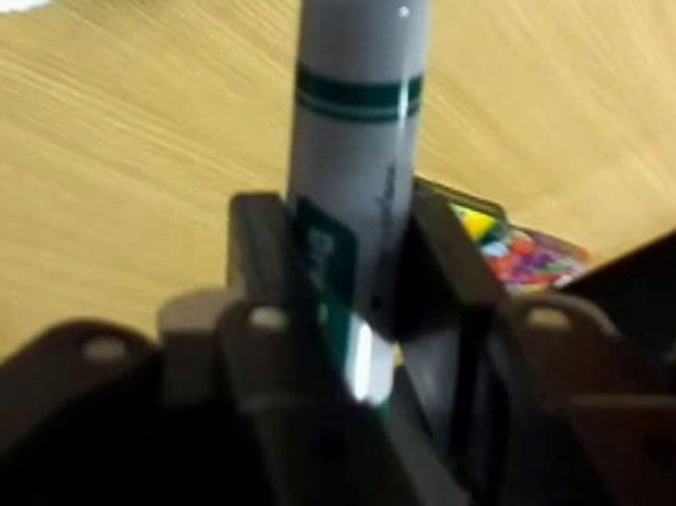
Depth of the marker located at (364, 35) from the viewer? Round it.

The depth is 6in.

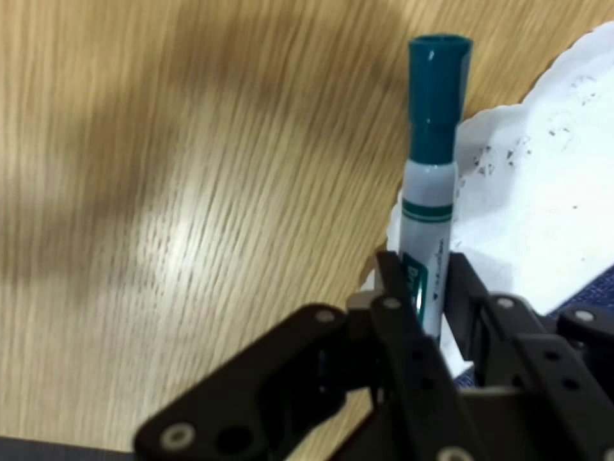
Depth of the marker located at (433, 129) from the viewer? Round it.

The depth is 5in.

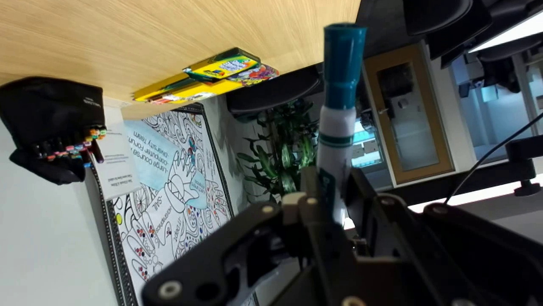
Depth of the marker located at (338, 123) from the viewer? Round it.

The depth is 5in.

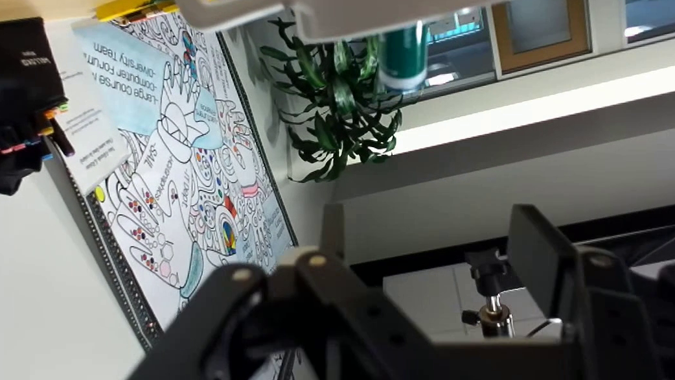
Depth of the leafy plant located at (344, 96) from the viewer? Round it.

The depth is 94in.

